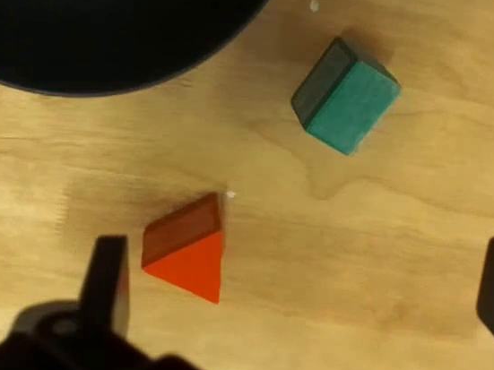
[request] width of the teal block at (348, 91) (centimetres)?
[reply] 4.0 centimetres
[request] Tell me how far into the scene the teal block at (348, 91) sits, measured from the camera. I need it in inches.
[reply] 11.5 inches
